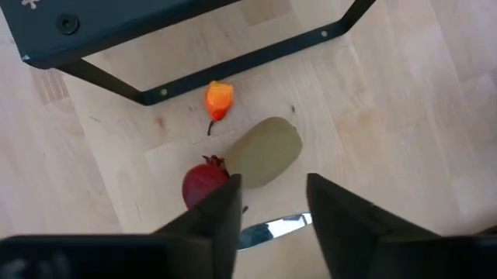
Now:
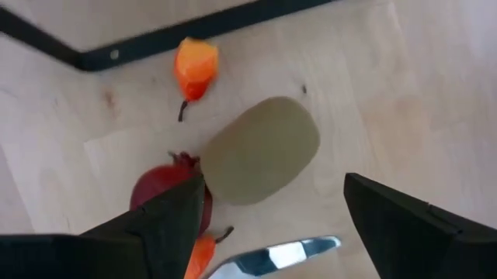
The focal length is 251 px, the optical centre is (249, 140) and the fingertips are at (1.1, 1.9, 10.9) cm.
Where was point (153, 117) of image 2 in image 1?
[190, 133]
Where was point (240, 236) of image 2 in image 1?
[251, 213]
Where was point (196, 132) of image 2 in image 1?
[220, 142]
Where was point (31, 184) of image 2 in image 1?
[113, 182]
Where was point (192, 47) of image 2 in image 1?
[217, 86]
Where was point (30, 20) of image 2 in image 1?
[107, 71]
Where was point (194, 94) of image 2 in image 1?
[218, 117]
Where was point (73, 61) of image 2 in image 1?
[139, 99]
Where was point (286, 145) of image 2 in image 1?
[280, 148]
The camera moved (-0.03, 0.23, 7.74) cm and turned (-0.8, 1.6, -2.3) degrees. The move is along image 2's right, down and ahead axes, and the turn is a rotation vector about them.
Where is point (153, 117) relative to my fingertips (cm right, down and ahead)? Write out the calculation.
Same point in image 1: (190, 133)
Lens distortion: small
Corrected for the turn = (190, 133) rotated by (0.8, -1.6, 2.3) degrees = (183, 127)
Shift in x = 183 - 153 = 30 px
Pixels from centre = 183 - 249 = -66 px
Depth = (focal length · move right - pixels from centre · move ahead) / shift = (251 · (-0.03) - (-66) · 7.74) / 30 = (-7.53 - (-510.84)) / 30 = 503.31 / 30 = 16.8 cm
Right of the camera = (x - centre x) · depth / focal length = (153 - 249) · 16.8 / 251 = -6.4 cm
Down from the camera = (y - centre y) · depth / focal length = (117 - 140) · 16.8 / 251 = -1.5 cm
Offset = (right, down, depth) - fingertips = (-6.4, -1.5, 16.8) - (1.1, 1.9, 10.9) = (-7.5, -3.4, 5.9) cm
Is that point where the fingertips would close? no
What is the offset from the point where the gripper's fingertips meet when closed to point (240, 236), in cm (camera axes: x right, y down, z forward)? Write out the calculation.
Same point in image 1: (251, 213)
Lens distortion: small
Corrected for the turn = (251, 213) rotated by (0.8, -1.6, 2.3) degrees = (241, 209)
Shift in y = 209 - 236 = -27 px
Pixels from centre = 209 - 140 = 69 px
Depth = (focal length · move down - pixels from centre · move ahead) / shift = (251 · 0.23 - 69 · 7.74) / (-27) = (57.73 - 534.06) / (-27) = -476.33 / (-27) = 17.6 cm
Right of the camera = (x - centre x) · depth / focal length = (240 - 249) · 17.6 / 251 = -0.6 cm
Down from the camera = (y - centre y) · depth / focal length = (236 - 140) · 17.6 / 251 = 6.7 cm
Offset = (right, down, depth) - fingertips = (-0.6, 6.7, 17.6) - (1.1, 1.9, 10.9) = (-1.7, 4.8, 6.7) cm
Is that point where the fingertips would close? no
